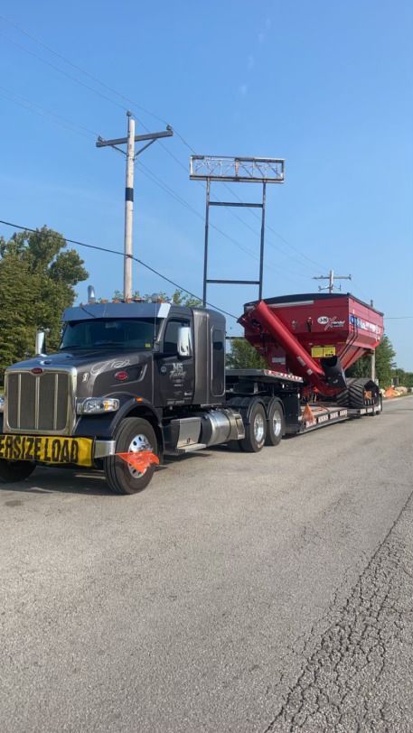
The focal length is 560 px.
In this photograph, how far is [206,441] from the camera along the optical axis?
9320 millimetres

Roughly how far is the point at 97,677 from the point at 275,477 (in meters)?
5.78

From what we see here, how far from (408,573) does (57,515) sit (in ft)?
12.0

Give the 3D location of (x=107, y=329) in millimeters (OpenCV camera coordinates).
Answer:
(-1519, -564, 8578)

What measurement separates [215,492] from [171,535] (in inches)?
77.8

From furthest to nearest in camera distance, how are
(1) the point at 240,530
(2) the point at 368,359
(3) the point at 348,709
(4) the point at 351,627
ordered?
1. (2) the point at 368,359
2. (1) the point at 240,530
3. (4) the point at 351,627
4. (3) the point at 348,709

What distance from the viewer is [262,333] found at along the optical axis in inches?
592

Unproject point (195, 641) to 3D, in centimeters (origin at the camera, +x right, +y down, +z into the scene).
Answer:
(-7, 165, 334)

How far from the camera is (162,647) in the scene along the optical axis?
3264 millimetres

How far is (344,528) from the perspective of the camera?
572cm

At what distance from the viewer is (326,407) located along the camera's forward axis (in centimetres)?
1712

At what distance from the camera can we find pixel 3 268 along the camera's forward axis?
102ft

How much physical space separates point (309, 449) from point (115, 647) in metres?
8.96

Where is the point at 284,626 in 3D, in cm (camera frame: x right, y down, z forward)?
(50, 166, 354)

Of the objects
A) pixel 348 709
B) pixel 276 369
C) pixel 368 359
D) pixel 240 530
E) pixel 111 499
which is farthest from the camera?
pixel 368 359

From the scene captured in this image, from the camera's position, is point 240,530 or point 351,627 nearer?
point 351,627

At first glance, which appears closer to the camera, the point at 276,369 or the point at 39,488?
the point at 39,488

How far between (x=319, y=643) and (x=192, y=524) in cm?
263

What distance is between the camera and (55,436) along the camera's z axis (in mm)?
6973

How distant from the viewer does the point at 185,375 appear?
9102 mm

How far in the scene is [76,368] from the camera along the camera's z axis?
7.00m

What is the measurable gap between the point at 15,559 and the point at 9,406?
2901mm

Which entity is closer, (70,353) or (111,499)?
(111,499)
